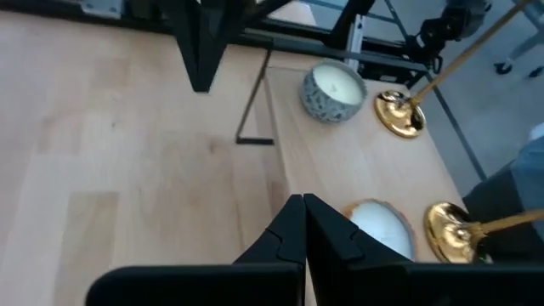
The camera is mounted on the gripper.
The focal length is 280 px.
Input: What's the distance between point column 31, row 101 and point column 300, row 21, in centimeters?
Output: 49.6
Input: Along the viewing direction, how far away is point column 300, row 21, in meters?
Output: 0.596
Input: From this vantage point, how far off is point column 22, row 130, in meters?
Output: 0.322
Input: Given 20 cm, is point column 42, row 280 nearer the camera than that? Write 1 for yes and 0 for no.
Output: 0
